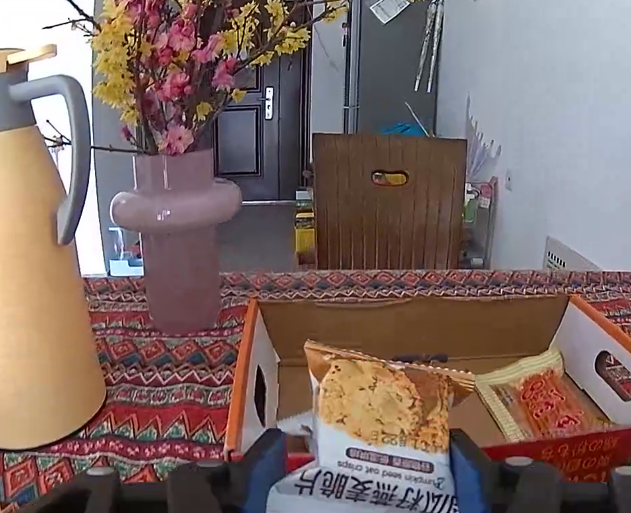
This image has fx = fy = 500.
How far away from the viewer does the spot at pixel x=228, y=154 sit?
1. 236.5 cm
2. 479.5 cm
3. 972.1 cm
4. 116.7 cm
2.
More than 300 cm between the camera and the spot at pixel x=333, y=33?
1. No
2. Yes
2.
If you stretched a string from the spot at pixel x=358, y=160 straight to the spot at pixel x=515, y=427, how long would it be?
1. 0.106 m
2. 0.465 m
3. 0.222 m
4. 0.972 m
4.
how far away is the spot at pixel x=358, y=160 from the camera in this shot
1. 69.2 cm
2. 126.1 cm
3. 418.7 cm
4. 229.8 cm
2.
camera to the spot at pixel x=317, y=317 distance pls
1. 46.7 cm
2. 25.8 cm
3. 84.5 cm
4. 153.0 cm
1.
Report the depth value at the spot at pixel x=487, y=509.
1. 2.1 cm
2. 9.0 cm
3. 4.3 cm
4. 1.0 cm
2.
